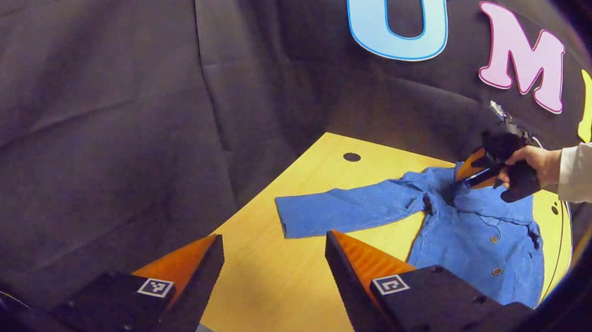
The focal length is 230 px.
1. Please tell me the depth of the yellow wooden table at pixel (272, 311) as seen from the camera.
26.5 cm.
2. Please tell me the depth of the wall at pixel (103, 95) as seen from the camera.
38.6 cm.
3. Please tell me the depth of point (299, 239) as seen from the camera.
40.0 cm.
4. Please tell me the depth of point (226, 323) as seen from the camera.
23.9 cm.
